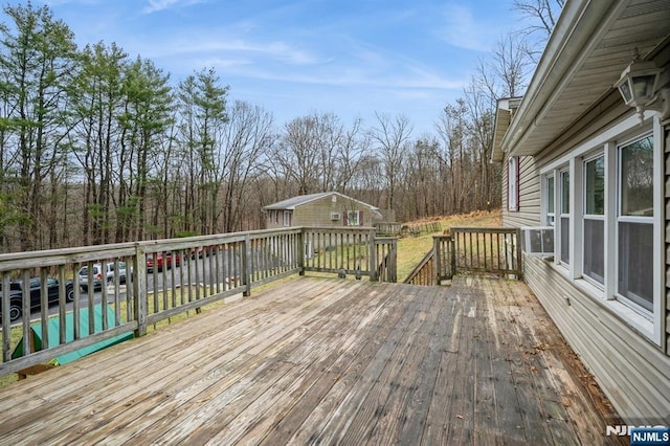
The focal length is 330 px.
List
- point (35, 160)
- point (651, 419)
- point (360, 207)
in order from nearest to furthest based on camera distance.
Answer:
1. point (651, 419)
2. point (35, 160)
3. point (360, 207)

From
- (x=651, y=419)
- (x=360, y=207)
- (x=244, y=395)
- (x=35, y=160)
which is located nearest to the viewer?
(x=651, y=419)

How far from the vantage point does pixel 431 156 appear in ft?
95.0

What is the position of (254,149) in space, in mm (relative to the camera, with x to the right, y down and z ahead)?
(-6200, -5714, 25906)

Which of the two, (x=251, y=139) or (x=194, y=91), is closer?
(x=194, y=91)

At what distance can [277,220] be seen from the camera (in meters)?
23.0

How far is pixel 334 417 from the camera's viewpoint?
2.00 metres

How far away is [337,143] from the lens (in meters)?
30.0

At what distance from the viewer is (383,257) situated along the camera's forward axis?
5.99 meters

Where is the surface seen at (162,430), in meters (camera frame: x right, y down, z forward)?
(-0.97, 1.17, 1.88)

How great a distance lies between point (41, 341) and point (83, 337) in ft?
0.98

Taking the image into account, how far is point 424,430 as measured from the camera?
1.88 metres

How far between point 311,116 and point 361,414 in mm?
29842

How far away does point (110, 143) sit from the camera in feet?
58.7

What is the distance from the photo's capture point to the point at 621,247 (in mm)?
2285

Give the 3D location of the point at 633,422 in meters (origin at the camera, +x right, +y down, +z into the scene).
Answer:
(1.65, 1.10, 1.85)

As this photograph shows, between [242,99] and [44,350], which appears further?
[242,99]

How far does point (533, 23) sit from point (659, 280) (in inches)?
733

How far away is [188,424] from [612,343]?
8.95 feet

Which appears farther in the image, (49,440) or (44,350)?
(44,350)

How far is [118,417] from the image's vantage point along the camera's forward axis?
2004 mm

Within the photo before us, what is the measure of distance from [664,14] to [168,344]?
3.97 meters

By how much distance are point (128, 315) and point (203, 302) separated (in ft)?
2.95
